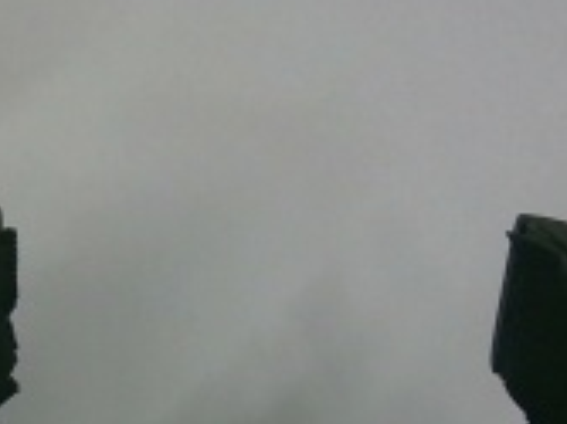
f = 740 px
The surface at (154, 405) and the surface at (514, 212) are 11 centimetres apart.
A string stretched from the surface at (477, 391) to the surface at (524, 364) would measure 9 centimetres.
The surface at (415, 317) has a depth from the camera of 19 centimetres.
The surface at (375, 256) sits 19 centimetres from the camera.
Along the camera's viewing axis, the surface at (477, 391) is 18 centimetres out.
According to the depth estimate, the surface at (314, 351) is 18 centimetres from the camera.
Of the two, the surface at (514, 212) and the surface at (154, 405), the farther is the surface at (514, 212).
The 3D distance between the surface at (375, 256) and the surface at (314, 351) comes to 3 centimetres.
